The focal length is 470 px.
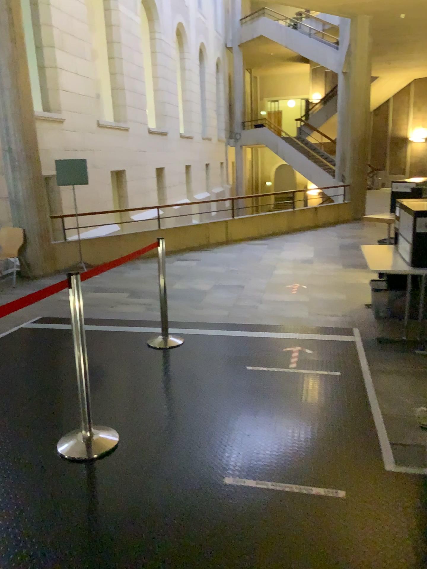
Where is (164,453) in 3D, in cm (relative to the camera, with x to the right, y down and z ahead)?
(-27, 97, 262)

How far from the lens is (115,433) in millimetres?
2824

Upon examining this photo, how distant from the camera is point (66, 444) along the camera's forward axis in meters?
2.60

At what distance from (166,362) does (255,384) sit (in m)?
0.87

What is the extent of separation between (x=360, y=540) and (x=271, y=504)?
414mm

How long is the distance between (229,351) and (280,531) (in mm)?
2270

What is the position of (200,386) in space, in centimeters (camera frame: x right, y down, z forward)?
(-9, 80, 348)

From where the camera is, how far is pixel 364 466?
247 cm

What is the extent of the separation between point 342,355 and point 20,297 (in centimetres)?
277

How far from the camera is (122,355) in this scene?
13.8ft

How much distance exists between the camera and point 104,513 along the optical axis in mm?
2150

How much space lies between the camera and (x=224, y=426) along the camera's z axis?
289 cm

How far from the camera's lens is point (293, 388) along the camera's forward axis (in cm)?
341

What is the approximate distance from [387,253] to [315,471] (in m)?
2.93

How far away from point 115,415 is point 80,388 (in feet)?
1.49

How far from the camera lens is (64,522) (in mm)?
2096

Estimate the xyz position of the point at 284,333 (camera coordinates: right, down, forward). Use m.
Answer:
(0.71, 0.55, 4.68)

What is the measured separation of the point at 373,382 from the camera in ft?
11.8
